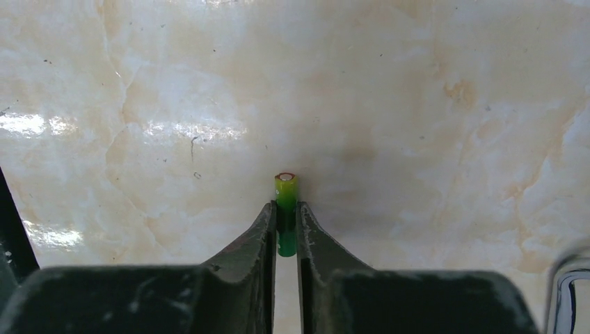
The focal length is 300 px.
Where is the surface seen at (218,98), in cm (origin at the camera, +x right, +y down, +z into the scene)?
(-3.3, -3.0, 12.9)

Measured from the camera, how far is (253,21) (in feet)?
0.38

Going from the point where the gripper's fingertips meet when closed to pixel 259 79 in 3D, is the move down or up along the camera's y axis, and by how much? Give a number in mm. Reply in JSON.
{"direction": "up", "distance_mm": 58}

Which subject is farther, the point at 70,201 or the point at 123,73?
the point at 70,201

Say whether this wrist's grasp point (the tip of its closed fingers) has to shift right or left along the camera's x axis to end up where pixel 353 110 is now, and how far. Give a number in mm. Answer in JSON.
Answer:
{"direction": "right", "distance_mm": 29}

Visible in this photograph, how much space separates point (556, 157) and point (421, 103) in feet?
0.24

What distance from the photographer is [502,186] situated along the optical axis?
0.15m

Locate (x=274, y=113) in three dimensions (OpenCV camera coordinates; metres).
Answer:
(-0.009, -0.024, 0.132)

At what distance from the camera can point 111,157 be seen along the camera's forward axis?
0.460ft

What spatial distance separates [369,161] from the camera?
0.14 metres

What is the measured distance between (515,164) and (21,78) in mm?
224

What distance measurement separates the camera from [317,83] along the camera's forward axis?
126 millimetres

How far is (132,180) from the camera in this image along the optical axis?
0.14m

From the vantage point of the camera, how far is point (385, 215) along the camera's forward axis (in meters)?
0.15

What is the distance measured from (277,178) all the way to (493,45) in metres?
0.10

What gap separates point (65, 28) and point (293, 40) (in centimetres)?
9.0

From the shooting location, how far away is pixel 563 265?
164mm

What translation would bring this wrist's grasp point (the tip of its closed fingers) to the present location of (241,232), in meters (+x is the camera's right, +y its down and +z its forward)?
(-0.024, 0.013, 0.009)

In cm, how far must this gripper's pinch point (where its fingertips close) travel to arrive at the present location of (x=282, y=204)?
0.8

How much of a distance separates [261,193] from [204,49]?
0.07 meters

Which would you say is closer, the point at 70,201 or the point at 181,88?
the point at 181,88

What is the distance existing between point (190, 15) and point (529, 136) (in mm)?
155

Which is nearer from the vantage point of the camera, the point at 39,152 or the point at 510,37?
the point at 510,37

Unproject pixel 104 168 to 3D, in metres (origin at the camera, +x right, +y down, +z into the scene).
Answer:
(-0.091, -0.001, 0.142)

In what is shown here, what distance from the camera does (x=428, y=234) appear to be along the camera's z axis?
158mm
